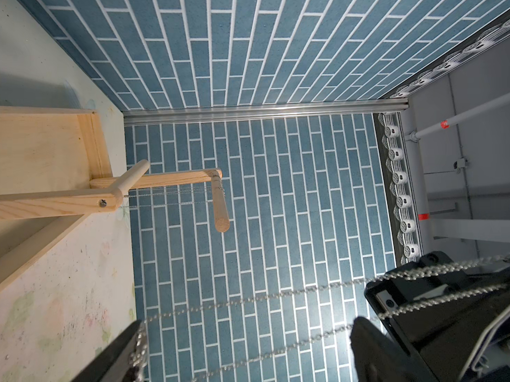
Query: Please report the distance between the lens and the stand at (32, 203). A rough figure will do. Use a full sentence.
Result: The camera is separated from the stand at (32, 203) by 19 cm.
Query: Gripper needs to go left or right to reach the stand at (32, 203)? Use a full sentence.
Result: The stand at (32, 203) lies to the gripper's left.
